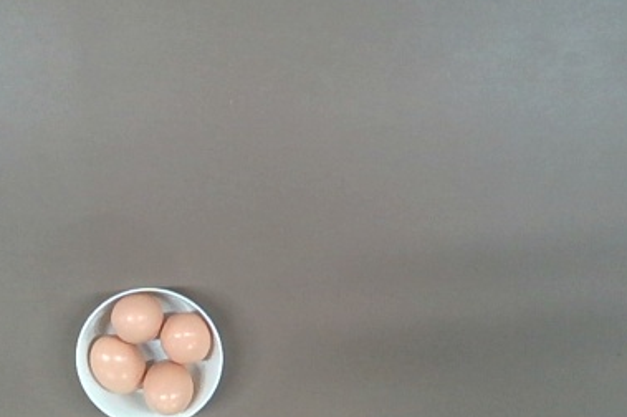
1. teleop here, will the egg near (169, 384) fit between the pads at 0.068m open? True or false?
True
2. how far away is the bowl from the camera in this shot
About 0.532m
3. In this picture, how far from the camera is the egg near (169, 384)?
About 0.514m
